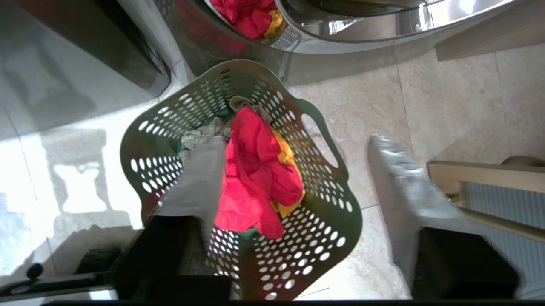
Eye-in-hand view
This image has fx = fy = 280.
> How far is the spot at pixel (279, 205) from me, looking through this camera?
Estimated at 67.0 cm.
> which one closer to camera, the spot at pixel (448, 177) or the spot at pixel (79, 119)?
The spot at pixel (79, 119) is in front.
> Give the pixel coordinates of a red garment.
(256, 174)
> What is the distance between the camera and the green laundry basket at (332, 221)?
About 56.4 cm from the camera.
